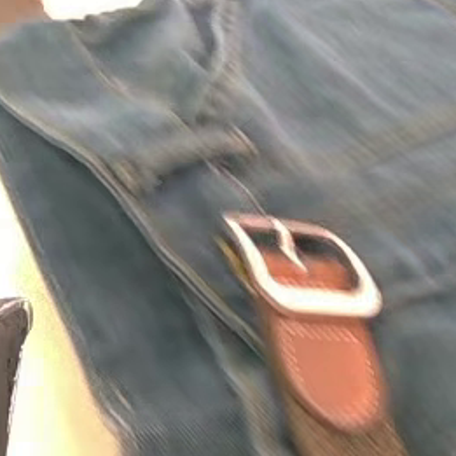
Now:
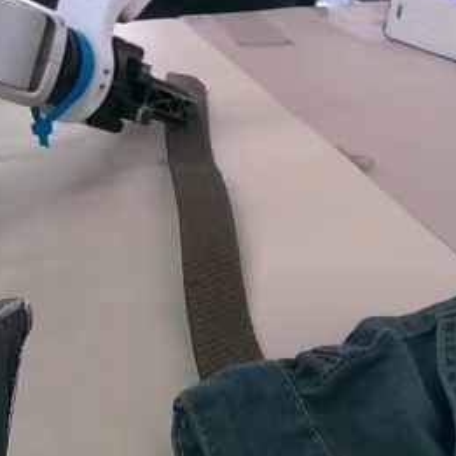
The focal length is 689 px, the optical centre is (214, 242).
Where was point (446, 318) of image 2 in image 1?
out of view
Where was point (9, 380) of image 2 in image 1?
on the gripper
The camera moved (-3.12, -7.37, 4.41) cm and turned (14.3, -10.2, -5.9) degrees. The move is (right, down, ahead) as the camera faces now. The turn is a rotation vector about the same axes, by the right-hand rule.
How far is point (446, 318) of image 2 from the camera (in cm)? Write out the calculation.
In image 1: out of view, so can't triangulate
Depth ~ 33.2 cm
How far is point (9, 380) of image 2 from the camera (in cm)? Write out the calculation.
In image 1: it moves with the camera, so can't triangulate
Depth ~ 9.4 cm
